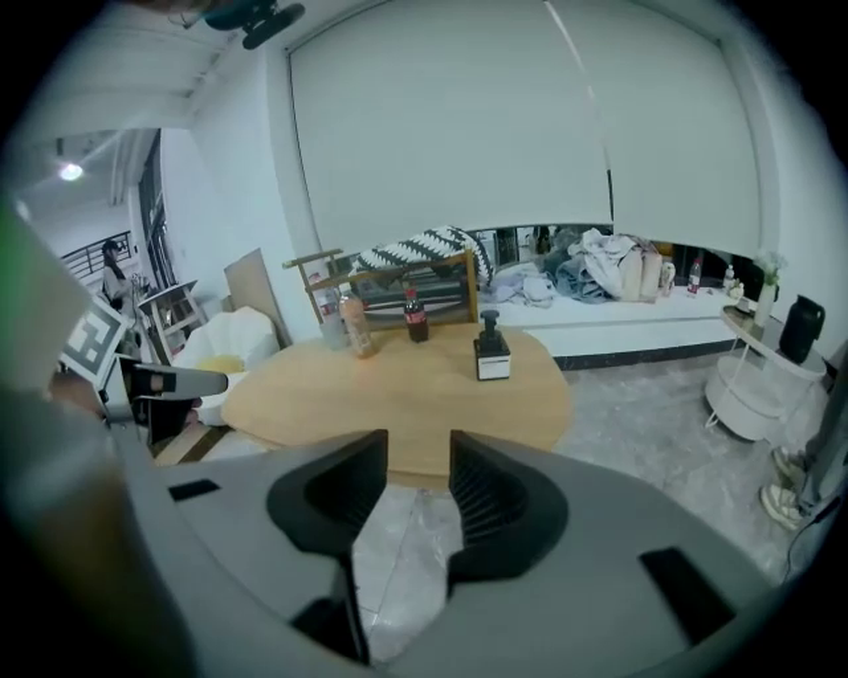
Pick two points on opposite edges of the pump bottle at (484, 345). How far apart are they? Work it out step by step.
Physical size ~ 6.6 cm
Edge pixels: (473, 347), (506, 344)
Apparent size = sqrt((506 - 473)**2 + (347 - 344)**2) = 33 px
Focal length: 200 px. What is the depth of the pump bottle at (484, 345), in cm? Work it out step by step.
Distance from the camera = focal length * physical size / apparent size = 200 * 6.6 / 33 = 40.0 cm
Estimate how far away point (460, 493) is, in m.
0.093
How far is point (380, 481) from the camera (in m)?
0.099
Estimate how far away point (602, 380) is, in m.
0.827
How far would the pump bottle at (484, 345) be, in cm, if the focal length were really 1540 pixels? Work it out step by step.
Distance from the camera = focal length * physical size / apparent size = 1540 * 6.6 / 33 = 308.0 cm
